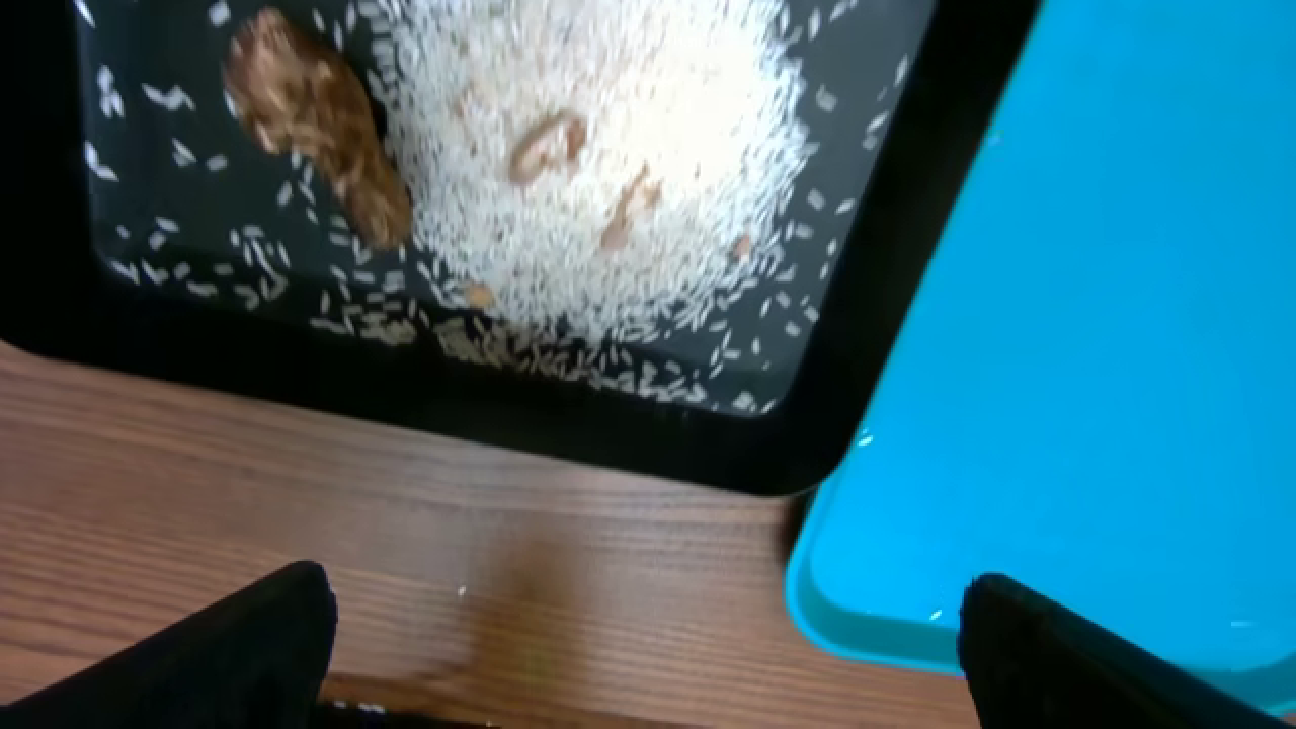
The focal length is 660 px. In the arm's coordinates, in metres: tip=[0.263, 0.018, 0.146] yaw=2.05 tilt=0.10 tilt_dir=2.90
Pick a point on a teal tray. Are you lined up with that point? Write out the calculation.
Teal tray: at (1068, 462)
Where the gripper would land: (621, 303)
Offset right in the picture ≈ 0.186 m
Offset up in the picture ≈ -0.072 m
Picture right, in the arm's axes = (cos(yaw), sin(yaw)) = (cos(2.05), sin(2.05)) = (-0.461, 0.887)
Picture up, in the arm's axes = (-sin(yaw), cos(yaw)) = (-0.887, -0.461)
Move = offset right · picture right + offset up · picture up = 0.186 · (-0.461, 0.887) + (-0.072) · (-0.887, -0.461) = (-0.022, 0.198) m
New position = tip + move = (0.263, 0.018) + (-0.022, 0.198) = (0.241, 0.216) m
Length of the move = √((-0.022)² + 0.198²) = 0.199 m
Lined up (within 0.02 m)? 0.199 ≥ 0.02, so no
